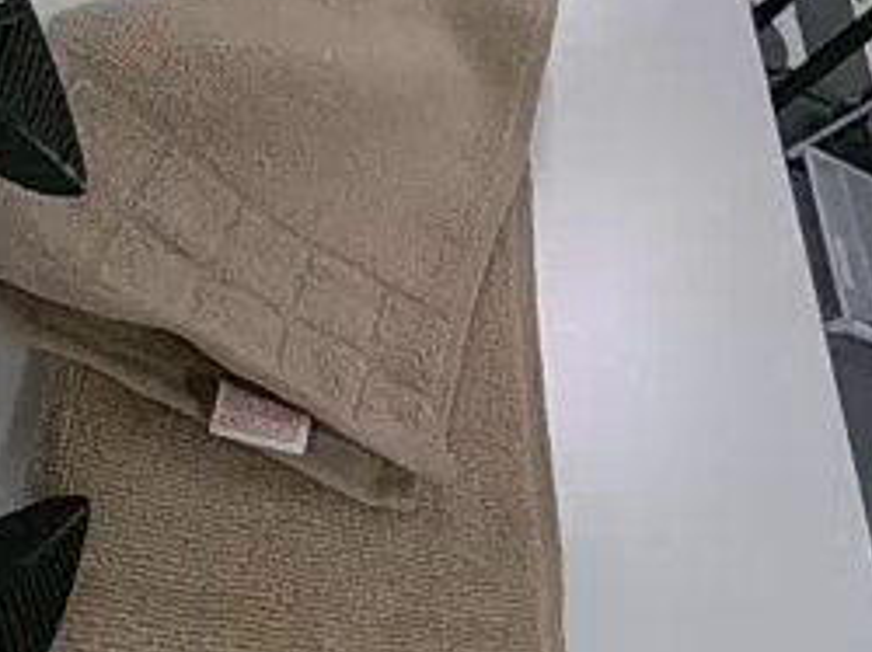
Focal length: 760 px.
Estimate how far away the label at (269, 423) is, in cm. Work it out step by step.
Real span ≈ 2.8 cm
Opposite edges: (215, 406), (308, 435)
Span in pixels = √((308 - 215)² + (435 - 406)²) = 97 px
Depth = focal length · real span / span in pixels = 760 · 2.8 / 97 = 21.9 cm
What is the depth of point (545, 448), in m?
0.270
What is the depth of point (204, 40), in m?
0.249
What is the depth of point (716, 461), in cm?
31.3
